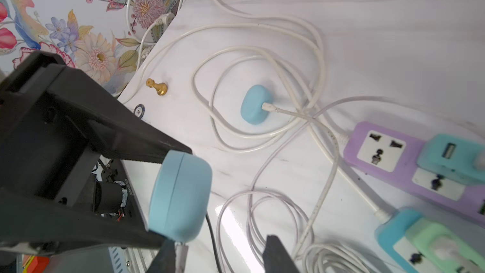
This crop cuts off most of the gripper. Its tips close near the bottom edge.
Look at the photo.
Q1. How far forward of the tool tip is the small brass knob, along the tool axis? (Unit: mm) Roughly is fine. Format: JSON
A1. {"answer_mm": 423}

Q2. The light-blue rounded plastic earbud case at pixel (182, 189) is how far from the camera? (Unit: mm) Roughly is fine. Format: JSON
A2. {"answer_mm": 92}

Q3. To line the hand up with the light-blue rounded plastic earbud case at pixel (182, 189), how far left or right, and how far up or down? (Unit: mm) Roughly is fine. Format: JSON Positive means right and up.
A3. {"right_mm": -14, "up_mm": 26}

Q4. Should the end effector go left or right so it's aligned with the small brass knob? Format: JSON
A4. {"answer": "left"}

